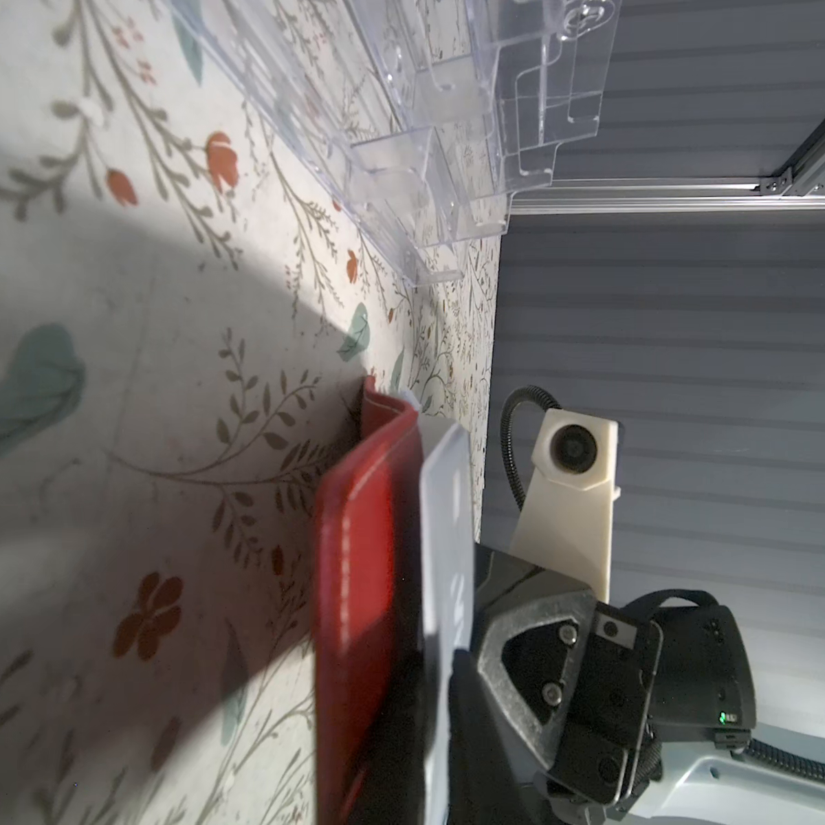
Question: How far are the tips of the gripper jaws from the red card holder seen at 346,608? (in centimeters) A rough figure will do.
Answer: About 4 cm.

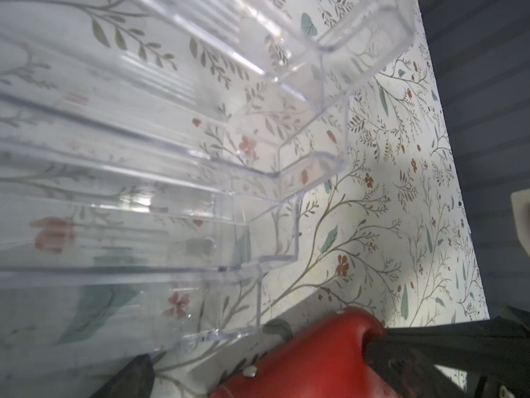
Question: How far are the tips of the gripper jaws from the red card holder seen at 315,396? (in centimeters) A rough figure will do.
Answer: About 3 cm.

